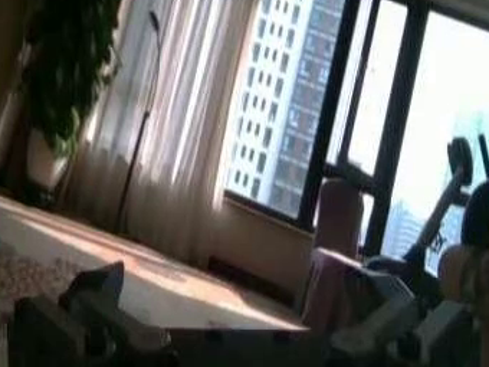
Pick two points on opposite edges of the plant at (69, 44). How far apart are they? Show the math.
True span ≈ 63.5 cm
Edges: (25, 40), (114, 49)
Apparent span = √((114 − 25)² + (49 − 40)²) = 89 px
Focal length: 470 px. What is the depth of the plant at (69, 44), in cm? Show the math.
Depth = focal length × true span ÷ apparent span = 470 × 63.5 ÷ 89 = 335.3 cm
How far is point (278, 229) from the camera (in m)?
3.857
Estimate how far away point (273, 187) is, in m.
4.093
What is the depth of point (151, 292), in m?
2.420
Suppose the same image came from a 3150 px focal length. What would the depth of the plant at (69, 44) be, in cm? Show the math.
Depth = focal length × true span ÷ apparent span = 3150 × 63.5 ÷ 89 = 2247.5 cm
